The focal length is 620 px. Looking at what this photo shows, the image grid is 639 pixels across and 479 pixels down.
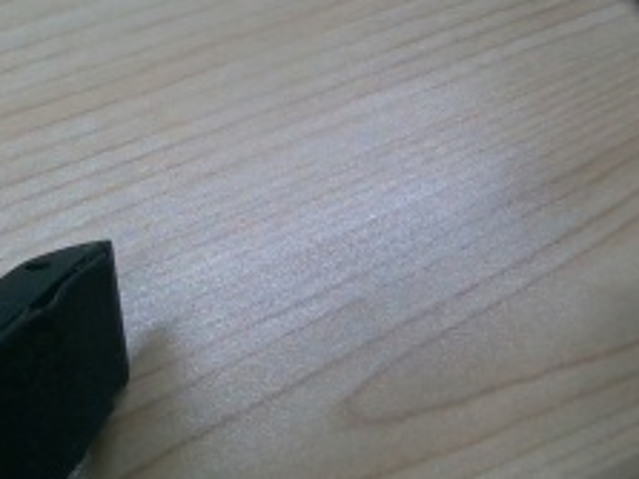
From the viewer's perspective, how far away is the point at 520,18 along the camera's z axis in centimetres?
12.7

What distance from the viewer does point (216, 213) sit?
10.9 centimetres

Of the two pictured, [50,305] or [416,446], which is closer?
[50,305]

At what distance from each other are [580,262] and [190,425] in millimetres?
68

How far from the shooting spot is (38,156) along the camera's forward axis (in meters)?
0.116

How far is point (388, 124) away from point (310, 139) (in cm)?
1.5

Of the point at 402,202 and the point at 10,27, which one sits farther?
the point at 10,27

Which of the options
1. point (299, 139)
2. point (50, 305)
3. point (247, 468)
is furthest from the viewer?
point (299, 139)

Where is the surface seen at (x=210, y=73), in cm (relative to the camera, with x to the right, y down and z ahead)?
(-2.1, -3.3, 12.3)

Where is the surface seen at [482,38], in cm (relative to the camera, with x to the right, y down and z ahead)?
(3.4, -4.1, 12.5)

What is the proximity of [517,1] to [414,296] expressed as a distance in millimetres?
72

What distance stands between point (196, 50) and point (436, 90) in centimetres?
4.9

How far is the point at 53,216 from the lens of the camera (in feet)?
0.361

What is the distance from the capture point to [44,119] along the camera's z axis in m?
0.120

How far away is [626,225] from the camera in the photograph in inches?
4.14

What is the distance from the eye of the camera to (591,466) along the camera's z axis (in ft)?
0.291

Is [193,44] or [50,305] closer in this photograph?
[50,305]

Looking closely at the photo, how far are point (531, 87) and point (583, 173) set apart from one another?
2.1 centimetres

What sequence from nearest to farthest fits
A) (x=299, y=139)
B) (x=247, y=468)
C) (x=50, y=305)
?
(x=50, y=305), (x=247, y=468), (x=299, y=139)

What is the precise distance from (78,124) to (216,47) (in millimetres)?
31

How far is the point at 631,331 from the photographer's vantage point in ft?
0.319

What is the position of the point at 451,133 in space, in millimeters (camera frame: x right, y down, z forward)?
(25, -20, 115)

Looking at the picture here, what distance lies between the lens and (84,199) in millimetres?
111
